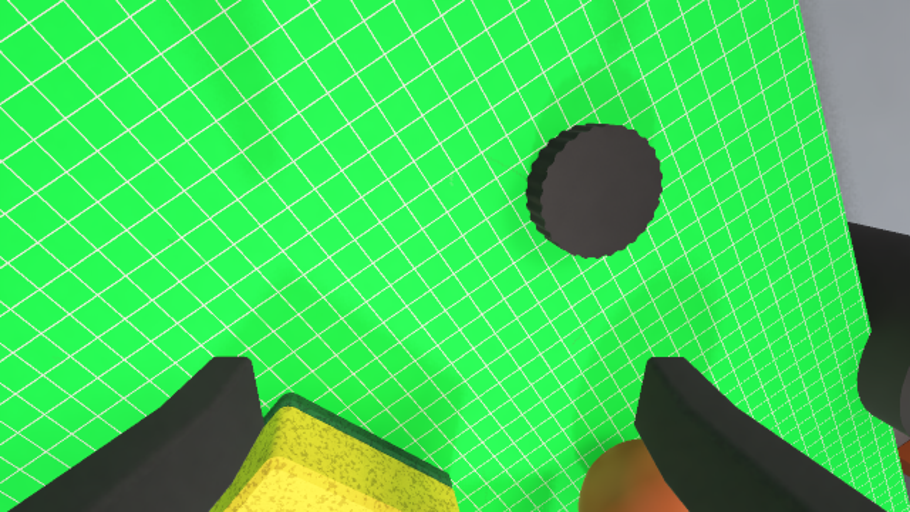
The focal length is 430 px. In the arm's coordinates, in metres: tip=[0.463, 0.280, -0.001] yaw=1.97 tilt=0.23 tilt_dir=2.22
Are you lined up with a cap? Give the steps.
Cap: at (595, 189)
Spot straight below the gripper: (418, 306)
Gap right in the image: about 0.051 m
Gap up in the image: about 0.038 m
Image right, in the arm's axes = (cos(yaw), sin(yaw)) = (cos(1.97), sin(1.97)) = (-0.389, 0.921)
Image up, in the arm's axes = (-sin(yaw), cos(yaw)) = (-0.921, -0.389)
Move = gap right * image right + gap up * image up = 0.051 * (-0.389, 0.921) + 0.038 * (-0.921, -0.389) = (-0.055, 0.032) m
Goal = tip + move = (0.463, 0.280) + (-0.055, 0.032) = (0.408, 0.312) m
Length of the move = sqrt((-0.055)^2 + 0.032^2) = 0.064 m
Lined up (within 0.02 m)? 0.064 >= 0.02, so no
